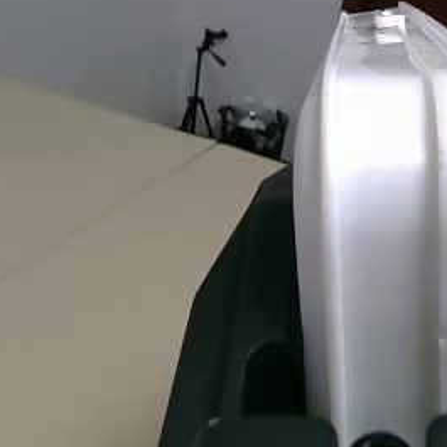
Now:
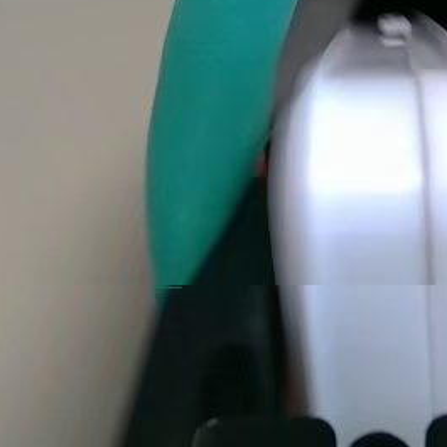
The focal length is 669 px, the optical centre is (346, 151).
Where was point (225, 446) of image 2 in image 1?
on the gripper
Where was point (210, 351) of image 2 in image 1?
on the gripper
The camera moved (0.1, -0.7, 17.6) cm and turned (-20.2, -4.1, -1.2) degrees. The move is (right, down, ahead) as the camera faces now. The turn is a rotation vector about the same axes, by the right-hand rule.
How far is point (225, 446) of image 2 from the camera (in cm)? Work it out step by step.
Same point in image 1: it moves with the camera, so can't triangulate
Depth ≈ 6.4 cm
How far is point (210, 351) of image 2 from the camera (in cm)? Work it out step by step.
Same point in image 1: it moves with the camera, so can't triangulate
Depth ≈ 7.6 cm
